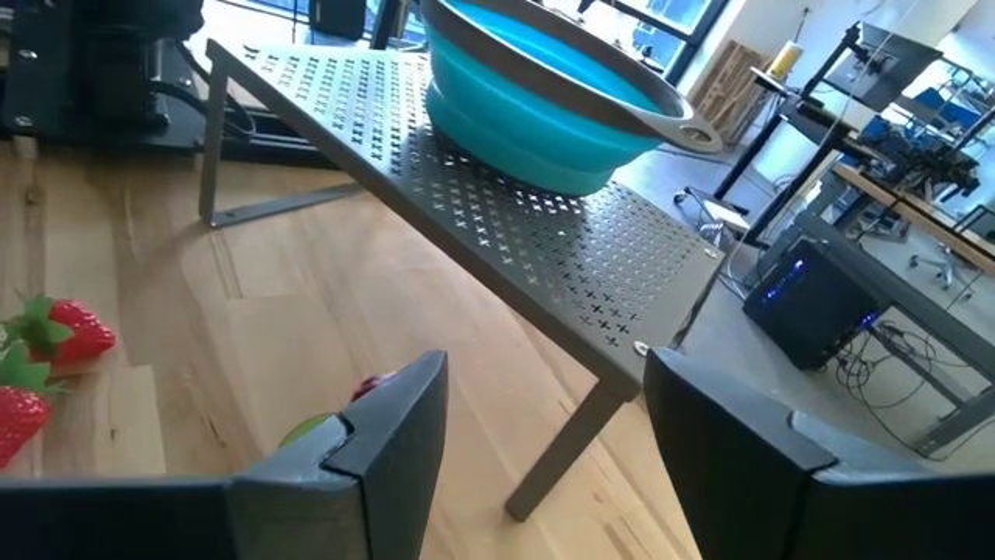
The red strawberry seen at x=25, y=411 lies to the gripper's left.
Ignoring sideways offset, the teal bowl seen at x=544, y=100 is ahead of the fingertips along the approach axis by 177 mm.
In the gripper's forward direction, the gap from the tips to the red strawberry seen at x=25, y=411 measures 85 mm.
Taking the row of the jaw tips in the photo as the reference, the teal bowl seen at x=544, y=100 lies above it.
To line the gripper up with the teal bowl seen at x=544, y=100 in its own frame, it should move 8 mm to the right and 51 mm up.
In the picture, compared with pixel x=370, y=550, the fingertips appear higher.
